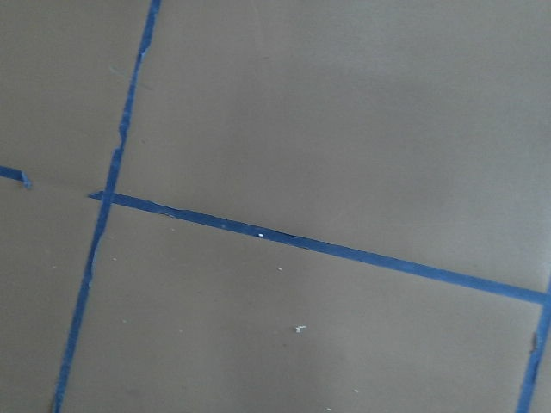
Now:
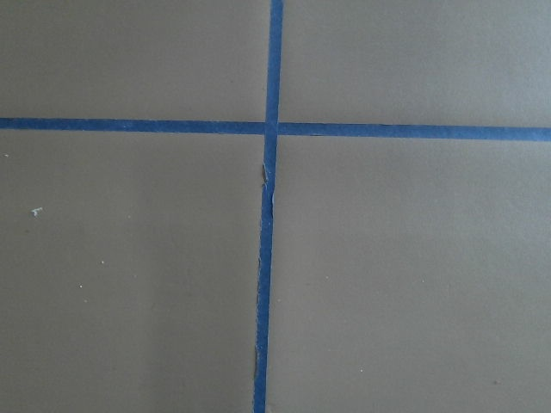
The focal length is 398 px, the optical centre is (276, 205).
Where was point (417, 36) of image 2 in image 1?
out of view
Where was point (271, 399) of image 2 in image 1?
out of view
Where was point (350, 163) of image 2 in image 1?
out of view
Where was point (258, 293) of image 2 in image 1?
out of view
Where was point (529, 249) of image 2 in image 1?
out of view
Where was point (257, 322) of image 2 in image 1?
out of view
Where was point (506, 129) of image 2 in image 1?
out of view
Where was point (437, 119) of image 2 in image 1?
out of view
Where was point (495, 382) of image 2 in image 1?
out of view
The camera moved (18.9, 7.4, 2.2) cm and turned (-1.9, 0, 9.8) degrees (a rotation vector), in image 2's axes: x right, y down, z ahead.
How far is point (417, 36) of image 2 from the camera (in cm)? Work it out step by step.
Match in image 1: out of view, so can't triangulate
Estimated depth ≈ 30.8 cm
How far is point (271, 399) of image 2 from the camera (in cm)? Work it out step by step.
Match in image 1: out of view, so can't triangulate
Estimated depth ≈ 32.8 cm
